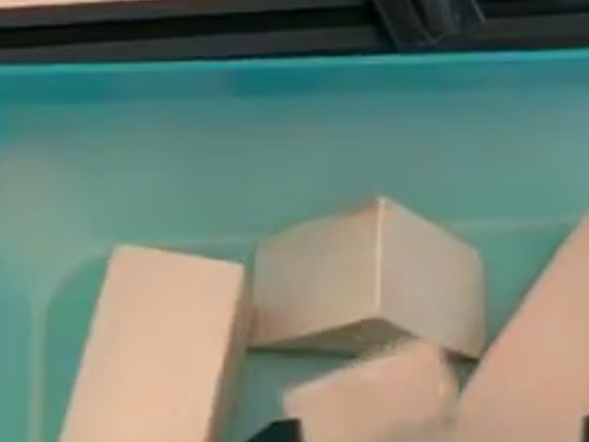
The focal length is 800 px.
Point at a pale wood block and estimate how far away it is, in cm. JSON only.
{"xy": [168, 335], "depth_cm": 16.9}
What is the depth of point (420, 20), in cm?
20.4
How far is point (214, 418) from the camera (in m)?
0.168
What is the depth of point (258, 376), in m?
0.197
